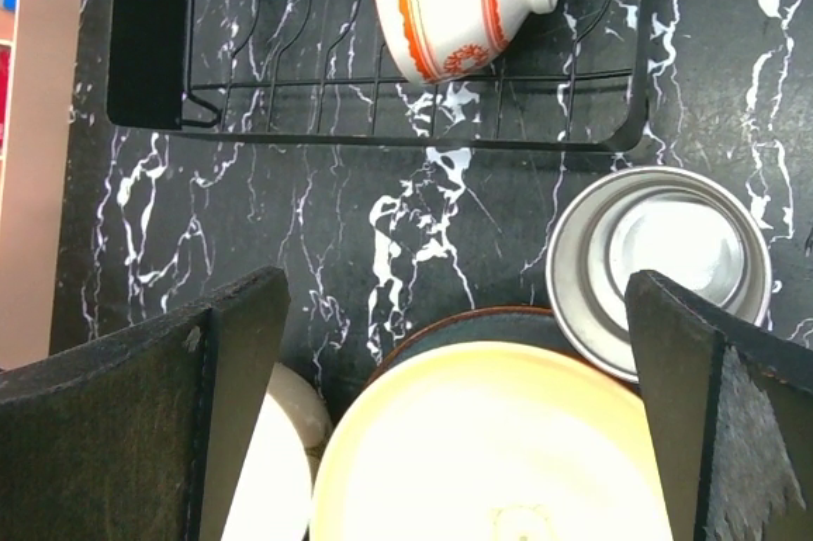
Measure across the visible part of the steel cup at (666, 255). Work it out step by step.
Real size ~ 7.7 cm
Edges: (555, 312), (750, 213)
Size in pixels = sqrt((750 - 555)**2 + (312 - 213)**2) = 219 px
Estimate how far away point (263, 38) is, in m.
0.385
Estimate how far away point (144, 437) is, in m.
0.086
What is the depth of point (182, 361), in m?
0.097
